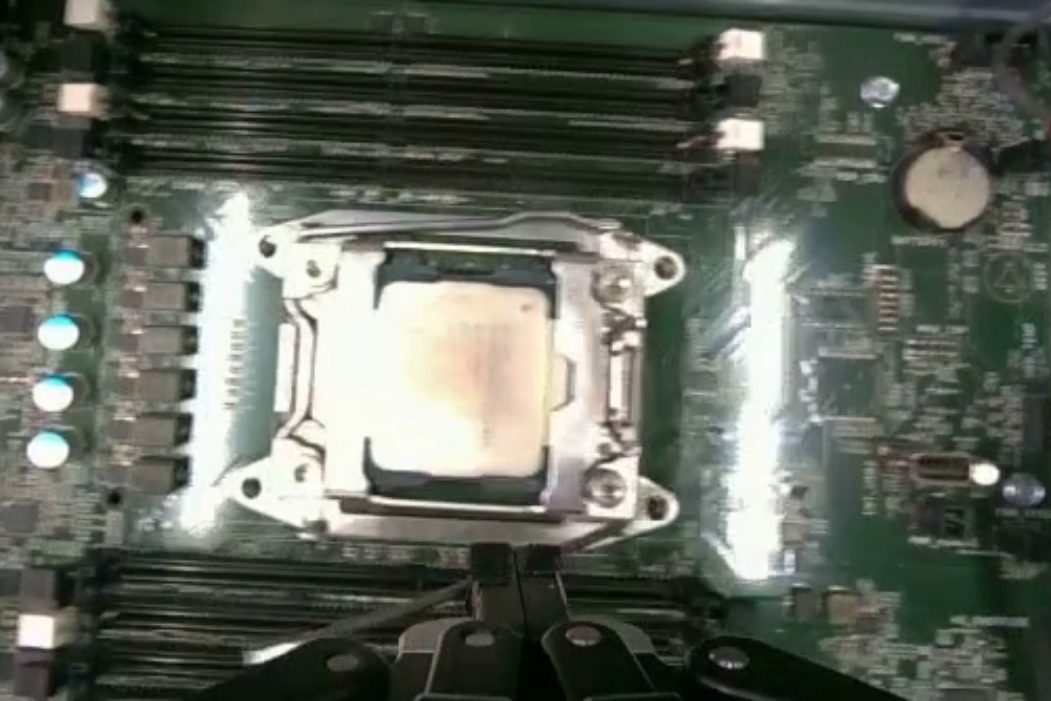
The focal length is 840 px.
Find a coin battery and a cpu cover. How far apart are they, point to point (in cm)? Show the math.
Coin battery: pixel (945, 183), depth: about 19.5 cm
Cpu cover: pixel (609, 378), depth: about 19.0 cm
Difference across the image: about 9.2 cm
Depth difference = 19.5 - 19.0 = 0.5 cm
Total distance = sqrt(difference across the image^2 + depth difference^2) = sqrt(9.2^2 + 0.5^2) = 9.2 cm
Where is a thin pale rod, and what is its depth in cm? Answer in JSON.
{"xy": [393, 605], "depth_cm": 18.7}
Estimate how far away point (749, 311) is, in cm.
19.8
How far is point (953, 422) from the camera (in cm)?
19.6
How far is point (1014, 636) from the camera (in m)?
0.192
